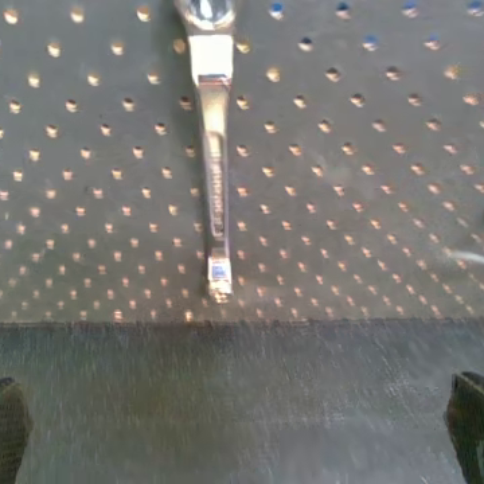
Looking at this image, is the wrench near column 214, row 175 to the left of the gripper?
Yes.

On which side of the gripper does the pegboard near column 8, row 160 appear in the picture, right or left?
Left.

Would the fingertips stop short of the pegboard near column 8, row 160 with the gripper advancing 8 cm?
Yes.

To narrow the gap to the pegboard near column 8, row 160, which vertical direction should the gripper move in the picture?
Up.

